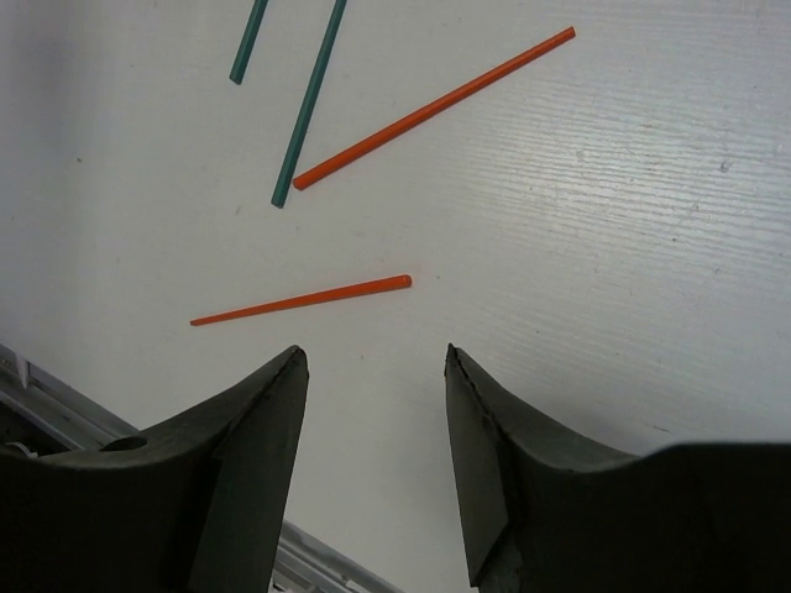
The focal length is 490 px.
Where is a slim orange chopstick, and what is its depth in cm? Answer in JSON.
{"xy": [415, 117], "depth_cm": 28.4}
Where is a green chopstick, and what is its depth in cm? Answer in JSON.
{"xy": [303, 120], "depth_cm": 31.9}
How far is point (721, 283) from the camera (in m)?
0.224
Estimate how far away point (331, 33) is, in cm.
31.0
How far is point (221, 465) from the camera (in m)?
0.075
